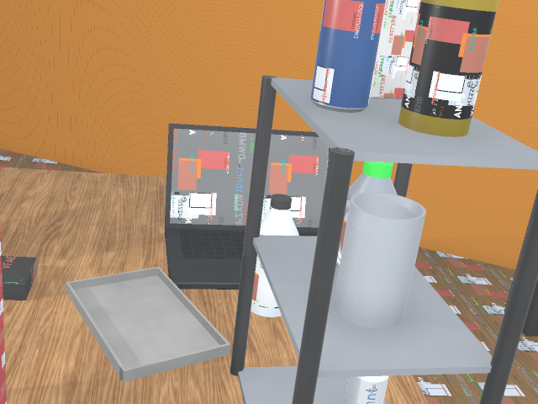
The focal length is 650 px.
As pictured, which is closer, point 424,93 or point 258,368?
point 424,93

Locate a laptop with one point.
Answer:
(222,196)

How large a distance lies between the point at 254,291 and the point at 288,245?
0.772 feet

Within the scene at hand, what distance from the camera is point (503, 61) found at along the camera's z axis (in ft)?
8.612

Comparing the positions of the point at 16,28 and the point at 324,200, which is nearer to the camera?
the point at 324,200

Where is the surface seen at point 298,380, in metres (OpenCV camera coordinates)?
(0.024, 0.144, 0.527)

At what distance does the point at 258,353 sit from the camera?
884 millimetres

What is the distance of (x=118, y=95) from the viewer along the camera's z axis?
3252 mm

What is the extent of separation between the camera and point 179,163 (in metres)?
1.197

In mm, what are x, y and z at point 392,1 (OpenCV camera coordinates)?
(118, -192, 627)

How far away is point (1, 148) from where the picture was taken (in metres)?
3.596

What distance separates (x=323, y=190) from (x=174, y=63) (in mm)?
2024

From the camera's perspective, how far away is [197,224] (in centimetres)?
121.4

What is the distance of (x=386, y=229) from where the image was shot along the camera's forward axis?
0.568 metres

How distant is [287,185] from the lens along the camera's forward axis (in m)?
1.243

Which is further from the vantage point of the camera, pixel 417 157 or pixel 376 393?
pixel 376 393

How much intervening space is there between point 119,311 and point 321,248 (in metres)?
0.532
